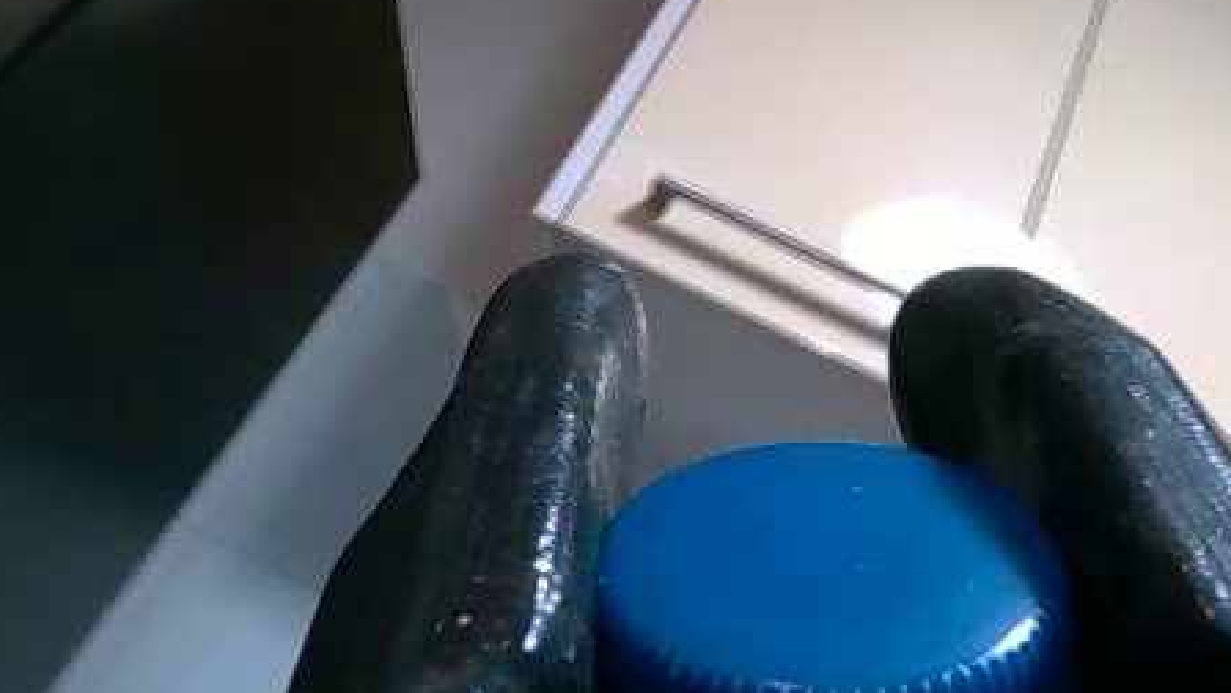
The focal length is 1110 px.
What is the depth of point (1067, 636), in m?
0.063
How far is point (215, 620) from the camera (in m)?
0.875
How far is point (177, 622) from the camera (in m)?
0.872
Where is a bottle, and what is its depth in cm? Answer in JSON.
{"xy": [831, 647], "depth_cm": 6.1}
